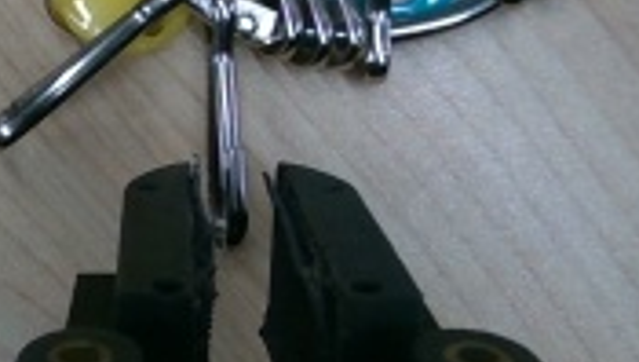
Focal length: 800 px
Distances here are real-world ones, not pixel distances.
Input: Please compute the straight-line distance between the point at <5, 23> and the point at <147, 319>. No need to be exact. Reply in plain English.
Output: The distance from the point at <5, 23> to the point at <147, 319> is 64 mm.
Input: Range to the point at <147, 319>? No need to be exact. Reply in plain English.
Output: The range from the camera to the point at <147, 319> is 72 mm.
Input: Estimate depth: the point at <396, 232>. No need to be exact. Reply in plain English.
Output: In this image, the depth of the point at <396, 232> is roughly 127 mm.
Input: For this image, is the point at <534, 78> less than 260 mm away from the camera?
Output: yes
